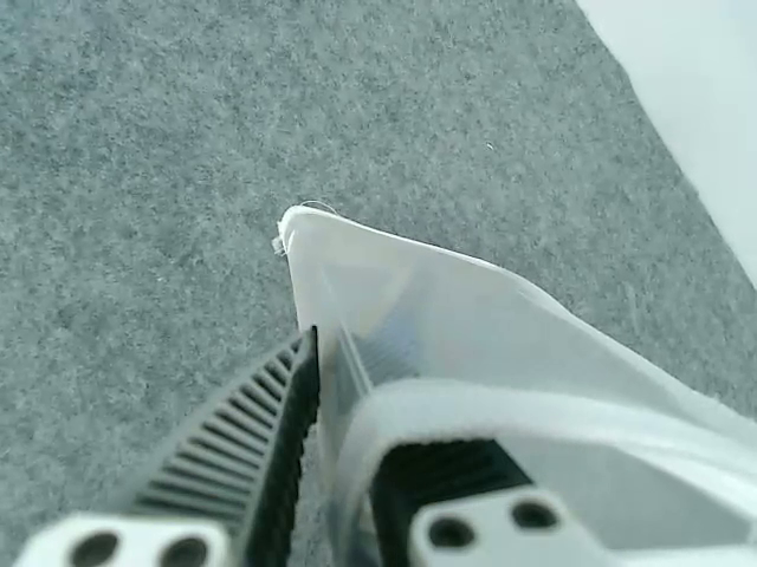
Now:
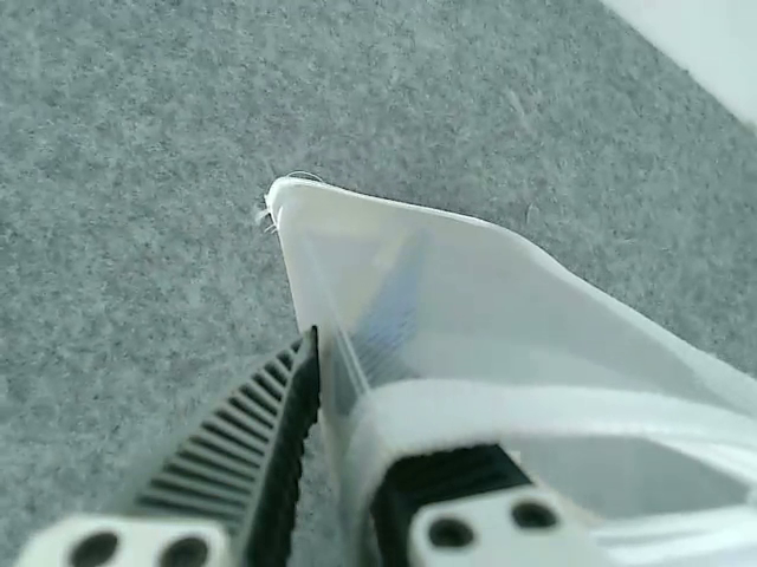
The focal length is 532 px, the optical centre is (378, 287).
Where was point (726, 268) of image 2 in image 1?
out of view
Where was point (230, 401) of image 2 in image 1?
on the gripper
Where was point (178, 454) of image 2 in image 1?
on the gripper
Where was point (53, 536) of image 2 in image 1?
on the gripper
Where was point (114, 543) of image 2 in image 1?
on the gripper
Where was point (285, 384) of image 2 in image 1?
on the gripper
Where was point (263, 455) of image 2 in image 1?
on the gripper
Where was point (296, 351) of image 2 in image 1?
on the gripper
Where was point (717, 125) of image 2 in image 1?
out of view
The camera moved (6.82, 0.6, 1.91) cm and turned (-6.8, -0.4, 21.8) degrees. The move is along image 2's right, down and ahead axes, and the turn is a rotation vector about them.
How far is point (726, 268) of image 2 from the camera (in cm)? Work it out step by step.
Same point in image 1: out of view, so can't triangulate
Depth ≈ 37.7 cm
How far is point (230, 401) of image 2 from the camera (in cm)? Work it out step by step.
Same point in image 1: it moves with the camera, so can't triangulate
Depth ≈ 10.7 cm
